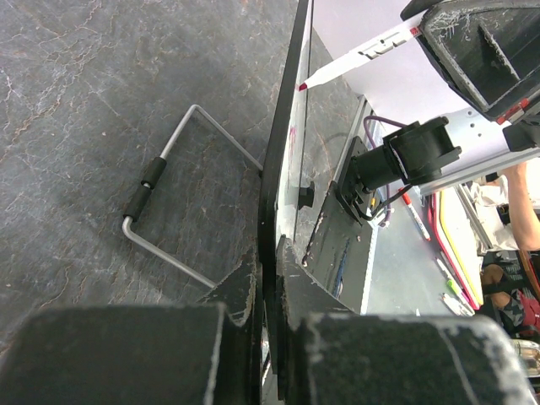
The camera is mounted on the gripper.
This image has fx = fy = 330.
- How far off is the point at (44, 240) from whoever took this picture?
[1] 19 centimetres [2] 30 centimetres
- [1]
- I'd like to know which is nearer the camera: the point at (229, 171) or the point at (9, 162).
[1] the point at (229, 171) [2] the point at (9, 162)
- [2]
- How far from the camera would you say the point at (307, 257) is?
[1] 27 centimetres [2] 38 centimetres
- [2]
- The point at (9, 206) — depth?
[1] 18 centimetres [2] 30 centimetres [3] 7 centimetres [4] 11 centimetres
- [1]
